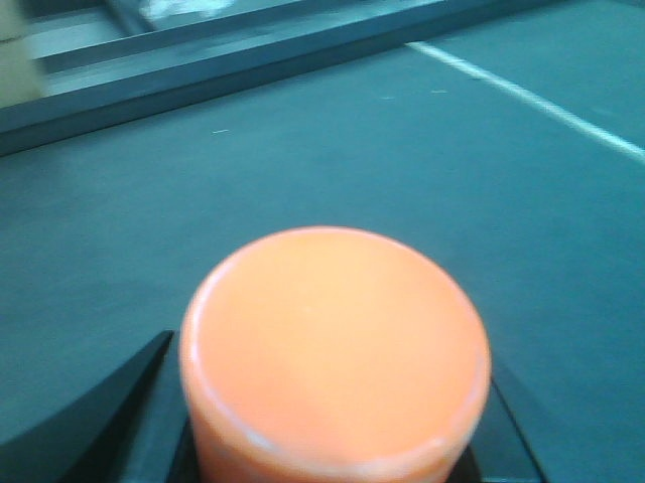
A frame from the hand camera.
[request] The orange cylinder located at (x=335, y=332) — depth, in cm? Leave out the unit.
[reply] 9.0
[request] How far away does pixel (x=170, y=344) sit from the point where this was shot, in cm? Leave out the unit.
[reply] 11.8
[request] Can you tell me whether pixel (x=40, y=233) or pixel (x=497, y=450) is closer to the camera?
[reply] pixel (x=497, y=450)
